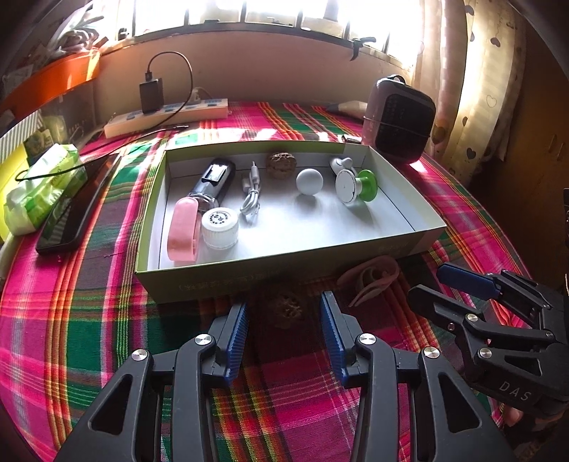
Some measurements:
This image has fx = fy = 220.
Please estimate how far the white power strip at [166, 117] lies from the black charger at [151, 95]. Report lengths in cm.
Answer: 6 centimetres
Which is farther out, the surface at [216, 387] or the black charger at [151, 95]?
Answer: the black charger at [151, 95]
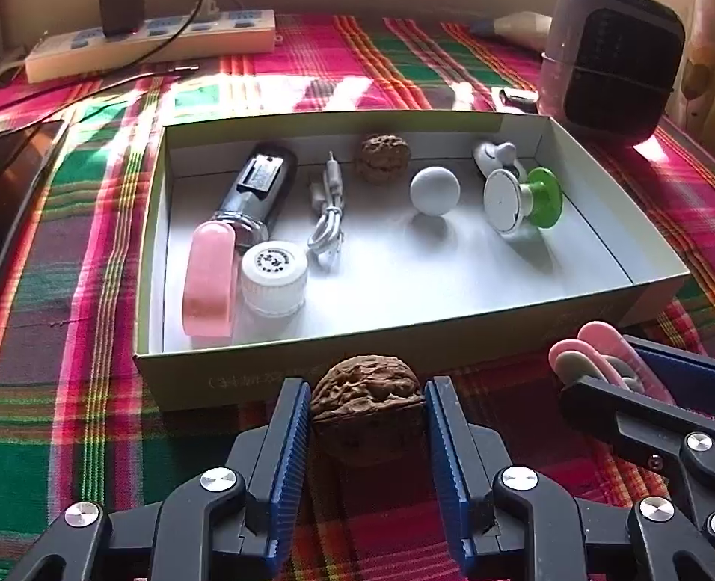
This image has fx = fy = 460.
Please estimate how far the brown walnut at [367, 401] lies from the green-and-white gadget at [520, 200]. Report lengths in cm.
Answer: 15 centimetres
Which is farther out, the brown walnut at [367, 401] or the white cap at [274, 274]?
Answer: the white cap
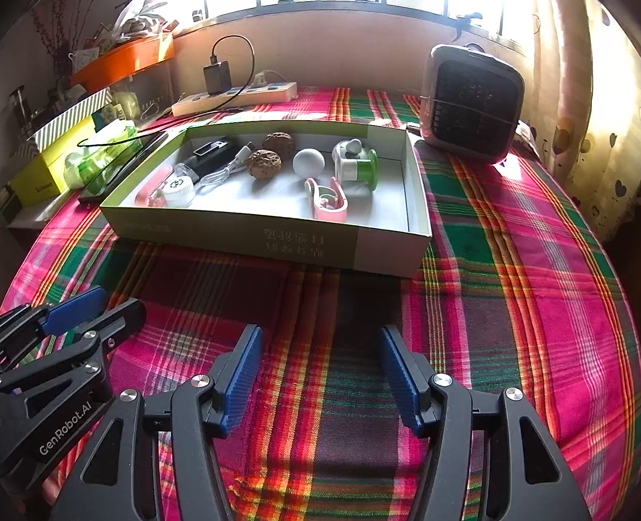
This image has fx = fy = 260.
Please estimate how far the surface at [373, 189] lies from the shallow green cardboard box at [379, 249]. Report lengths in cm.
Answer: 8 centimetres
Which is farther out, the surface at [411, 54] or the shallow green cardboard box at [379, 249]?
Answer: the surface at [411, 54]
